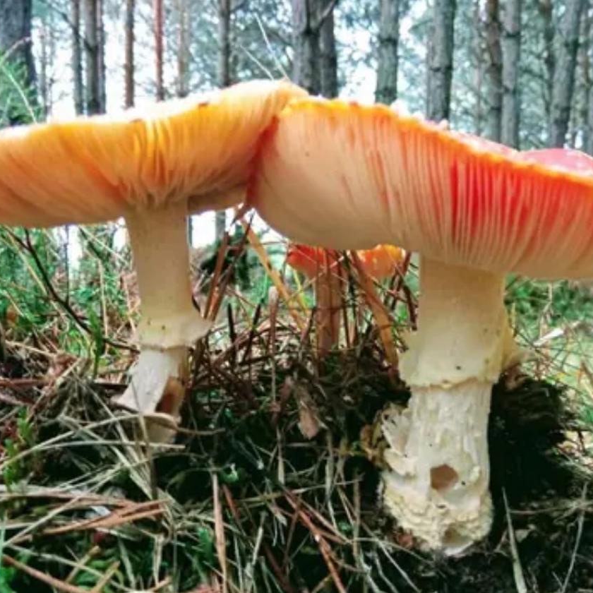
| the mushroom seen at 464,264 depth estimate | 15.4in |
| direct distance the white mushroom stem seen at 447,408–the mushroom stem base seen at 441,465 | 0.7in |
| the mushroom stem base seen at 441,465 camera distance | 15.8in |
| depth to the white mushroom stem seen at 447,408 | 15.8in |
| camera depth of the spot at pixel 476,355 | 15.7in |
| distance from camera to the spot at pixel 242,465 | 16.7in |
